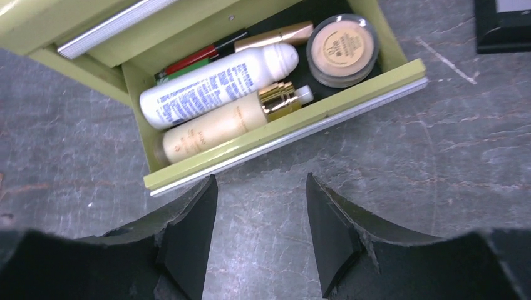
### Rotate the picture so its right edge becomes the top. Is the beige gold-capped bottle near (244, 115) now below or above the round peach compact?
Below

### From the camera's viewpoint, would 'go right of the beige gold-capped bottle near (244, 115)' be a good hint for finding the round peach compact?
Yes

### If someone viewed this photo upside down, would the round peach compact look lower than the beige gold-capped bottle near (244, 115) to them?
Yes

